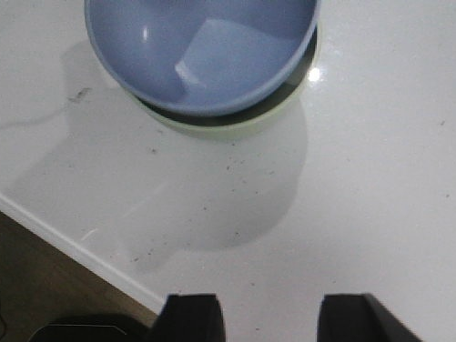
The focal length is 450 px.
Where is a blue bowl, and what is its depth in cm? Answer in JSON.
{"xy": [199, 58], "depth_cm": 33.3}
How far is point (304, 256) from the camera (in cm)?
30.5
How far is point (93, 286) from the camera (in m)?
1.021
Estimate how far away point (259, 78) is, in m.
0.320
